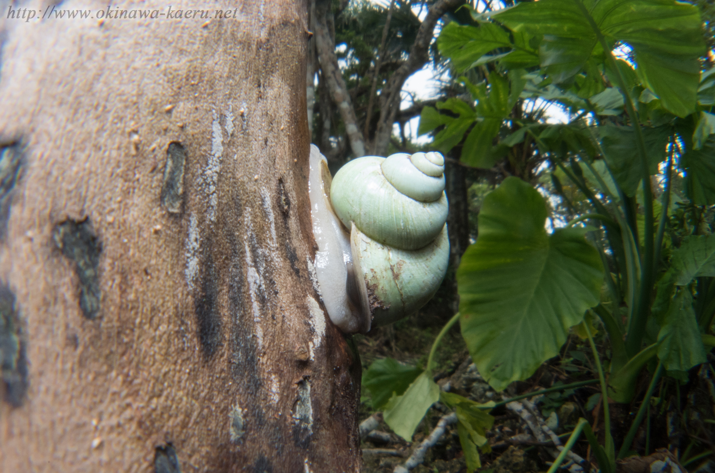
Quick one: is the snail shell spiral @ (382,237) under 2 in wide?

yes

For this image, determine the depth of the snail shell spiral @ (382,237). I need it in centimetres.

9.4 cm

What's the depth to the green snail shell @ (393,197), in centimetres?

9.4 cm

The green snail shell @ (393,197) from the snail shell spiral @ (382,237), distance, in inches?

0.4 in

